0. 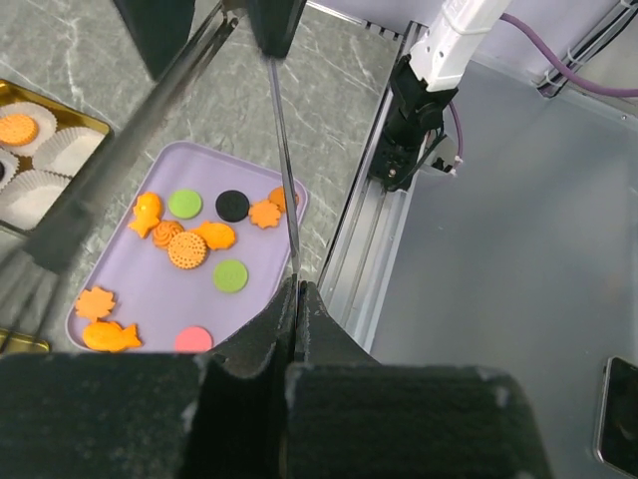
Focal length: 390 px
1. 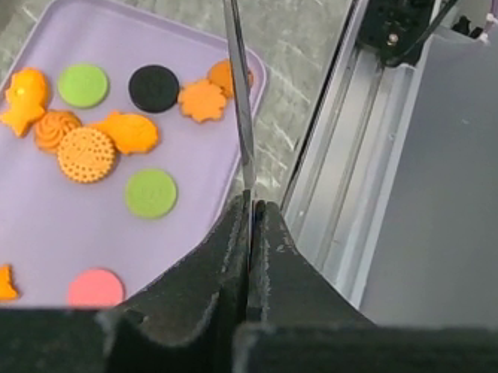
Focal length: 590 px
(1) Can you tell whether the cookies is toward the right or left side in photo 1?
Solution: Left
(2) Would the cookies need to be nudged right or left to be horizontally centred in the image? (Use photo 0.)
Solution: Right
